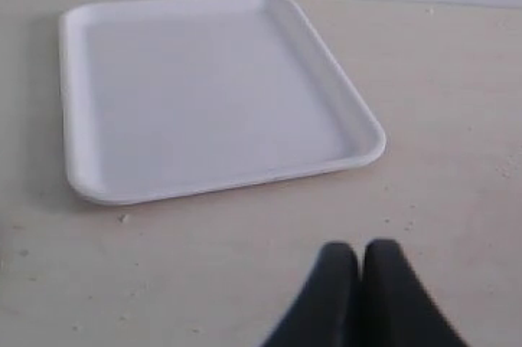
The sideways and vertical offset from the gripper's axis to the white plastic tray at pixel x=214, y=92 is 0.105 m to the left and 0.101 m down.
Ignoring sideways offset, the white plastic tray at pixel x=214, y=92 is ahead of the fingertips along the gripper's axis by 0.386 m.
